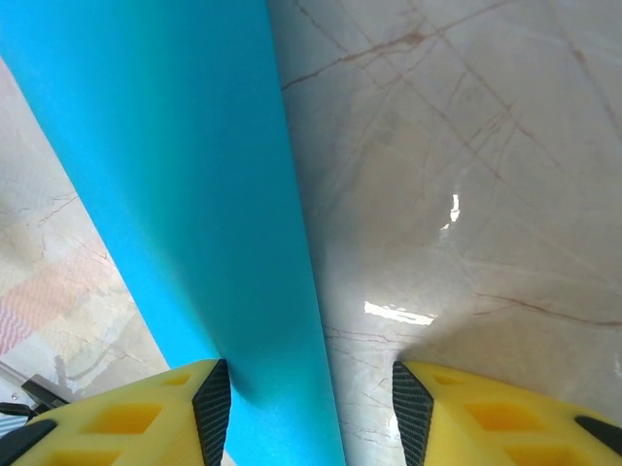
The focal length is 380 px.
Measured point to point, the point at x=471, y=372 and the paper at x=185, y=195 are 2.8 inches apart.
Measured point to point, the point at x=497, y=275 and the point at x=158, y=365 are 6.4 inches apart.
Measured point to point, the point at x=149, y=137 and the point at x=140, y=72 are 0.5 inches apart.
Measured point to point, the point at x=102, y=341 and the point at x=179, y=53 are 7.3 inches apart.
